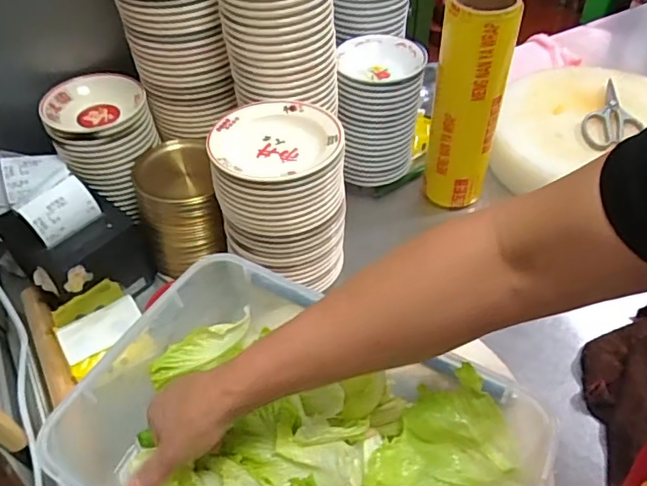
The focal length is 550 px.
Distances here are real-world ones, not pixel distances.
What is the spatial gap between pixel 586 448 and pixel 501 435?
0.624 feet

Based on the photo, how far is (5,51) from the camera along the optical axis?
2.628ft

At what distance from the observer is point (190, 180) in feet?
2.295

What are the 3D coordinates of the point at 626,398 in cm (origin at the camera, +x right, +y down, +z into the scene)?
(33.0, 17.0, 59.2)

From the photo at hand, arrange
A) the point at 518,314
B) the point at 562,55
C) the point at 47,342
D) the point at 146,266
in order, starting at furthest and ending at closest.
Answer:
the point at 562,55 → the point at 146,266 → the point at 47,342 → the point at 518,314

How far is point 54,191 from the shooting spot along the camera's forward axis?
644 mm

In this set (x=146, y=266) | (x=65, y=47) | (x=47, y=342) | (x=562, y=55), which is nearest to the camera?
(x=47, y=342)

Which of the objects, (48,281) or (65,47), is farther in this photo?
(65,47)

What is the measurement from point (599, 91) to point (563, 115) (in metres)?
0.096

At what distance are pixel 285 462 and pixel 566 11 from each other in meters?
2.554

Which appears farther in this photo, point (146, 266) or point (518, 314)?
point (146, 266)

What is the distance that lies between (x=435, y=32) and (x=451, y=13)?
1.933 metres

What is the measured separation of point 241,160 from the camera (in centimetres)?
59.4

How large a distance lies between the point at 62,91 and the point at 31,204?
176 mm

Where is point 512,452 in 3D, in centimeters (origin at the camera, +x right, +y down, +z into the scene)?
(15.4, 17.0, 44.2)

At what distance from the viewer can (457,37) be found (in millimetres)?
645

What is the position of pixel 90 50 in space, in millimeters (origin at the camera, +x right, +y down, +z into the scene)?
(-352, -291, 826)

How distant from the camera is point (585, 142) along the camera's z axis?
809 mm

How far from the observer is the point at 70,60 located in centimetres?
83.6

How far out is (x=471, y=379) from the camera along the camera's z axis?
17.02 inches

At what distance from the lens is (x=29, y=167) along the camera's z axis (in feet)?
2.290

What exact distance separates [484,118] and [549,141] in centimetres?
16.7
